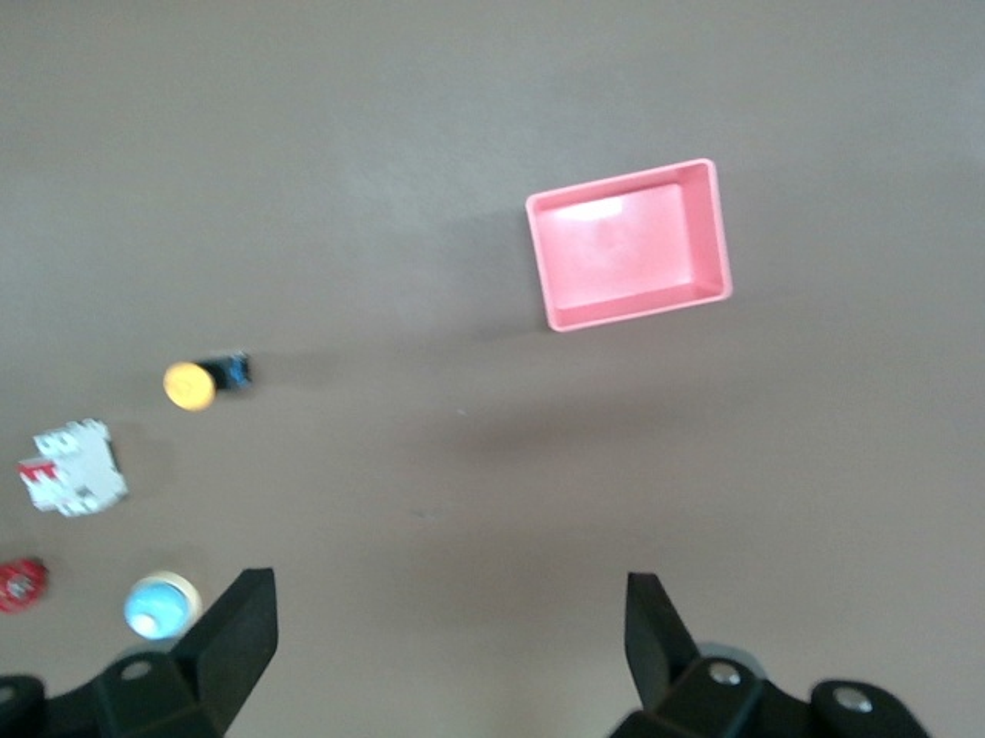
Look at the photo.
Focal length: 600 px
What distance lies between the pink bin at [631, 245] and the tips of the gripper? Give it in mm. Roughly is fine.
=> 424 millimeters.
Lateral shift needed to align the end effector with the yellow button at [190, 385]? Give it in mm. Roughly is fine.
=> 239 millimeters left.
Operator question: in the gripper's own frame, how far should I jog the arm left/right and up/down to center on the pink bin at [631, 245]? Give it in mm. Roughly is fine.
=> 135 millimeters right, then 129 millimeters up.
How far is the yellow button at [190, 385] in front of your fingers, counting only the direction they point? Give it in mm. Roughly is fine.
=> 331 millimeters.
